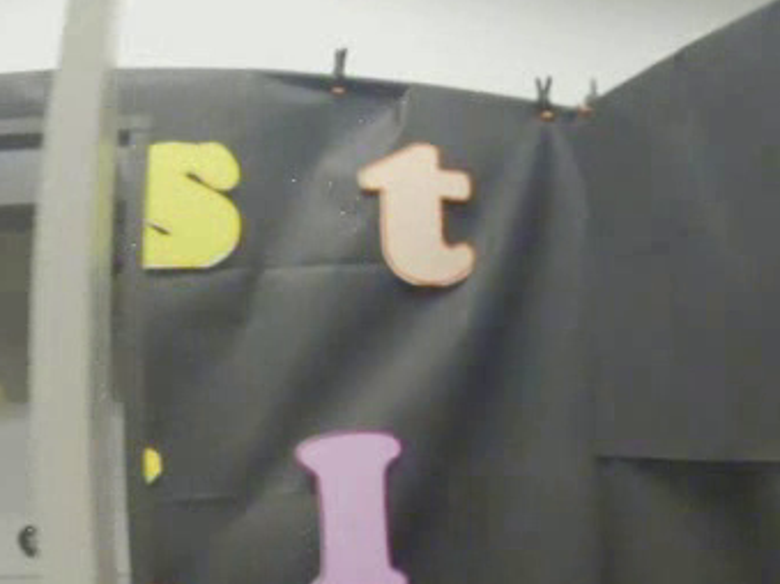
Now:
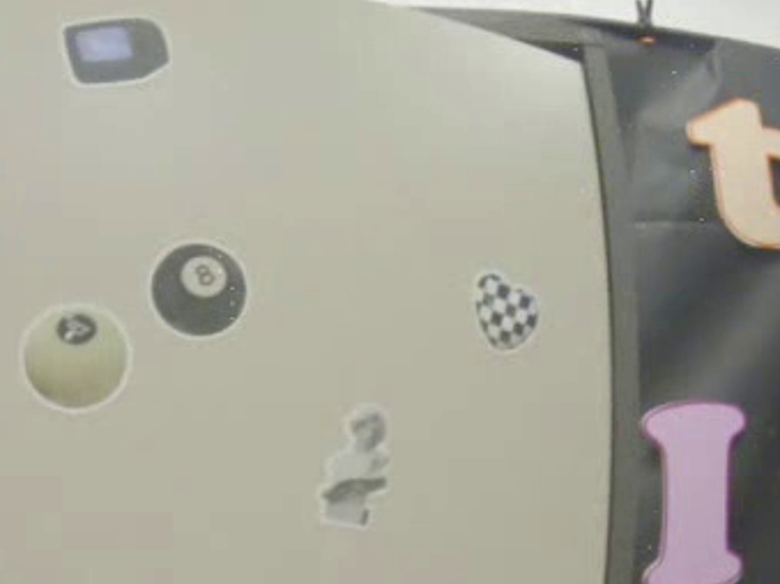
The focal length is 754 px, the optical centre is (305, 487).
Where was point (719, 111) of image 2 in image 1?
[394, 156]
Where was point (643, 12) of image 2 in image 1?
[338, 63]
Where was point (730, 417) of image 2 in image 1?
[385, 445]
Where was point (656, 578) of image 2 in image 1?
out of view
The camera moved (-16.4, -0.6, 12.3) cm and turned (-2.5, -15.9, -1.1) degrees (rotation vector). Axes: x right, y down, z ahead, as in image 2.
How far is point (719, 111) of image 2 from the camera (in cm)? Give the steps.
In image 1: (394, 156)
Lens distortion: too large to triangulate
Depth ≈ 86.2 cm
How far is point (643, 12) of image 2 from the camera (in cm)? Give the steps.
In image 1: (338, 63)
Lens distortion: too large to triangulate
Depth ≈ 85.1 cm
